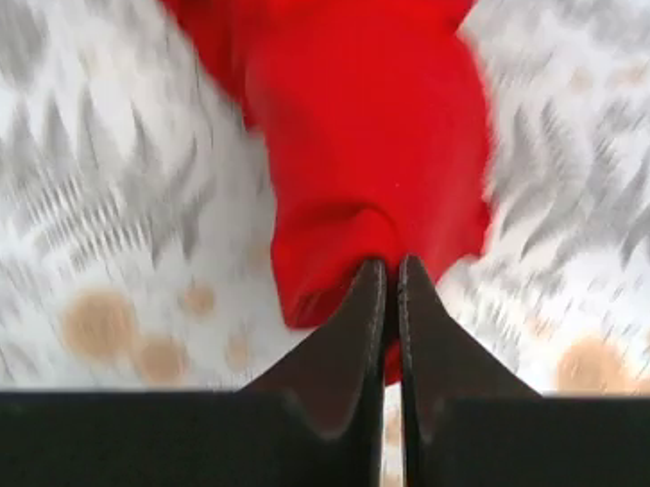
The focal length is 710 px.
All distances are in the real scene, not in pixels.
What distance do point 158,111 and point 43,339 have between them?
146 millimetres

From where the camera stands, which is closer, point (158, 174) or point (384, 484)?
point (384, 484)

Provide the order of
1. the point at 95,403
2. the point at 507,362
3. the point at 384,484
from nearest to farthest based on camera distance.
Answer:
the point at 95,403 → the point at 384,484 → the point at 507,362

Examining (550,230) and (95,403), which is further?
(550,230)

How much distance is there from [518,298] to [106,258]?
0.805 ft

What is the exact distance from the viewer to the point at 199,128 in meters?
0.44

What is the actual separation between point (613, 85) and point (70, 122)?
0.34 meters

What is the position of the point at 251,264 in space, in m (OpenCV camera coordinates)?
(-0.042, 0.011, 0.426)

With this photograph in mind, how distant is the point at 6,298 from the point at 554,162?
0.34 m

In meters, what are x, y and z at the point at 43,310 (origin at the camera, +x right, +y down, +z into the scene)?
(-0.159, 0.037, 0.423)

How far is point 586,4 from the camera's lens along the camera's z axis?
447 mm

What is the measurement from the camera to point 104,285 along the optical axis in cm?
42.4

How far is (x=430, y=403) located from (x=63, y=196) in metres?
0.40

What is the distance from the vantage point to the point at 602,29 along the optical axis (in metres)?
0.45

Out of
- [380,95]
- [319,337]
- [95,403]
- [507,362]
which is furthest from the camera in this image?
[507,362]

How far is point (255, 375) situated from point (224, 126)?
15.0cm

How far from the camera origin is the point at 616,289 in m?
0.42

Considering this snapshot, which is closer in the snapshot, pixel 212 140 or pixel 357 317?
pixel 357 317

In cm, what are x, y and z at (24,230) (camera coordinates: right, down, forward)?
(-17.3, -0.9, 42.8)

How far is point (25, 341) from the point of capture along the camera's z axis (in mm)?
420

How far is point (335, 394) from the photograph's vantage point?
79 mm

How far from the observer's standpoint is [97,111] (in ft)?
1.43

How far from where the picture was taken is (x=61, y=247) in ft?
1.40
